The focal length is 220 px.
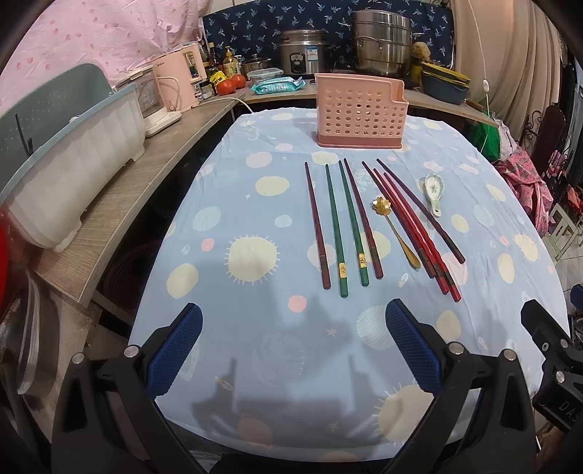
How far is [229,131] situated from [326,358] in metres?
0.56

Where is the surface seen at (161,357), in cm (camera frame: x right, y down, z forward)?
(-4.9, 4.6, 6.5)

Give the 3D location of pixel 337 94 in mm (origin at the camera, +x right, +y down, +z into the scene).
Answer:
(82, -256, 340)

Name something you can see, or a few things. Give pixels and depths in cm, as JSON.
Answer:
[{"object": "gold spoon", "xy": [395, 227], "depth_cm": 27.7}, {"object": "pink holder", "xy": [359, 109], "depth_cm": 35.7}]

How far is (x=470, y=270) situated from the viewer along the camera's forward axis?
220 mm

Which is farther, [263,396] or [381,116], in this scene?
[381,116]

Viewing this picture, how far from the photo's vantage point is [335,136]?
408mm

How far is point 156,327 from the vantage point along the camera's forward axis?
0.694ft

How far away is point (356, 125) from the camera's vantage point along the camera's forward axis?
0.39m

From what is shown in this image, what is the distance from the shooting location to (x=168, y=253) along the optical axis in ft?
0.92

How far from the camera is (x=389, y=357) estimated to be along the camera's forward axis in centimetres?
17.6

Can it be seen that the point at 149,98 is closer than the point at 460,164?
No

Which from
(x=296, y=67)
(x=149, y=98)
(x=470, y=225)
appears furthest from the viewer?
(x=296, y=67)

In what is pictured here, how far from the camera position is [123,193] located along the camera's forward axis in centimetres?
32.1

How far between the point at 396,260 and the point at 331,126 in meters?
0.29

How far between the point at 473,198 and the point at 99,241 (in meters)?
0.62

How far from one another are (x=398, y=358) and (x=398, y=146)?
41.2 centimetres

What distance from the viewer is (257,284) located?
241 mm
